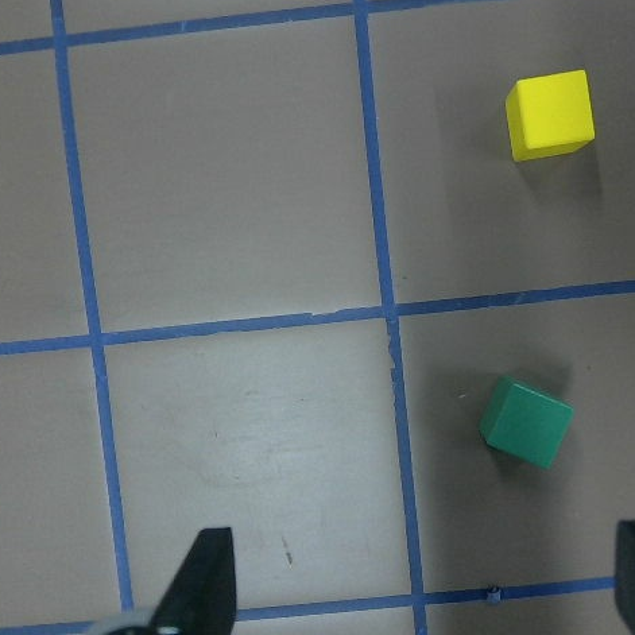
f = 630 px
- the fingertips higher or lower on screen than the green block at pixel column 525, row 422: Lower.
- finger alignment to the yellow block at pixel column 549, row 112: Right by 112 mm and up by 168 mm.
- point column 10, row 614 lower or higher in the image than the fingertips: Lower.
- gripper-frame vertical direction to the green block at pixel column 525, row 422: Down.
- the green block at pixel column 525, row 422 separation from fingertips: 317 mm.
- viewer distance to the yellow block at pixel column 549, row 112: 447 mm.
